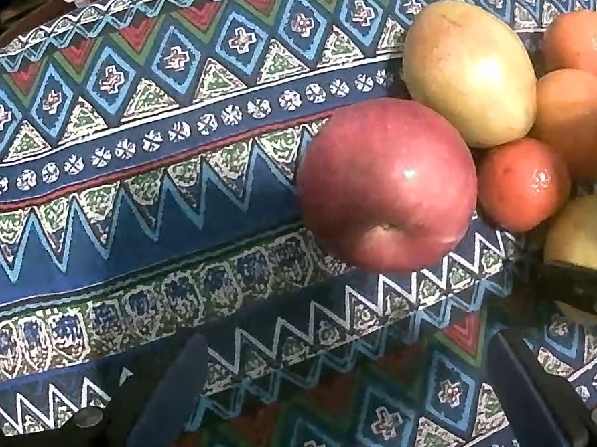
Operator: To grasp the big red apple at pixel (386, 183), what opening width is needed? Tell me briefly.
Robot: 67 millimetres, roughly.
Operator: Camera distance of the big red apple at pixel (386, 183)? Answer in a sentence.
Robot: That's 135 millimetres.
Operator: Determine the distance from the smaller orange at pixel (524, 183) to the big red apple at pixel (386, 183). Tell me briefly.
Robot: Roughly 84 millimetres.
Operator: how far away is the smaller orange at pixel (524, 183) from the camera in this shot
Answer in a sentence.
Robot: Its depth is about 181 millimetres.
